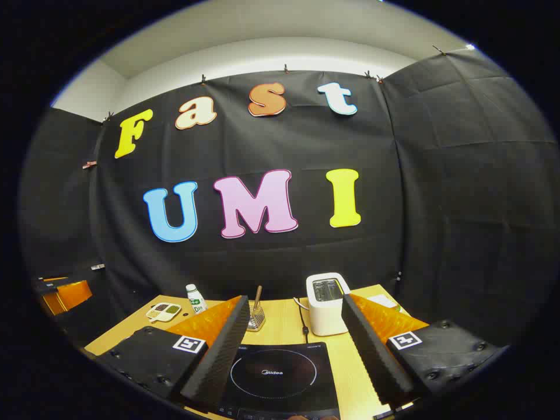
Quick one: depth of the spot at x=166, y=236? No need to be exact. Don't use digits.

Eighty-five centimetres

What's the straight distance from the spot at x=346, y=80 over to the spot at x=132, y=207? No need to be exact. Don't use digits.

One hundred fifty-five centimetres

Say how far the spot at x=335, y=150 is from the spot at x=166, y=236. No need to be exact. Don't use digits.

One hundred one centimetres

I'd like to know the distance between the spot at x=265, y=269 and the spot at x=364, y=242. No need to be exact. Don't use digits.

Fifty-three centimetres

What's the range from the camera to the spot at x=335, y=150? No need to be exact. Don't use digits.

Eighty-seven centimetres

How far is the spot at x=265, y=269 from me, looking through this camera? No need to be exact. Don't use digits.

Eighty-nine centimetres

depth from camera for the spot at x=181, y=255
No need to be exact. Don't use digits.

Eighty-seven centimetres

